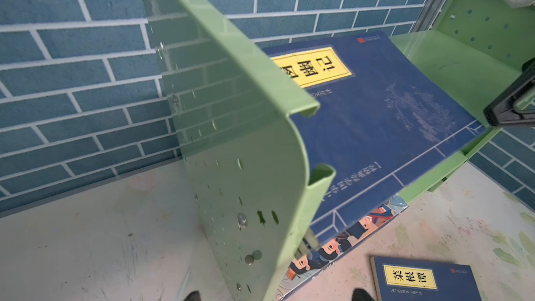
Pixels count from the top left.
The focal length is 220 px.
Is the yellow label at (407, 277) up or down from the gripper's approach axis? Down
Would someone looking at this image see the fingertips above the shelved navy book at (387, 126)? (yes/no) No
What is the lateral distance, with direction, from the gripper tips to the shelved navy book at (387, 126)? Right by 7.8 centimetres
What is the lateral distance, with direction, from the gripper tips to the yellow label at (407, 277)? Right by 24.2 centimetres
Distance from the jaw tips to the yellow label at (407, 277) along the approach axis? 21.7 centimetres
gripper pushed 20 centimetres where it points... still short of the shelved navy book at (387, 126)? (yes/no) No
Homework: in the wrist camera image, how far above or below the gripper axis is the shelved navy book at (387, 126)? Up by 4.4 centimetres
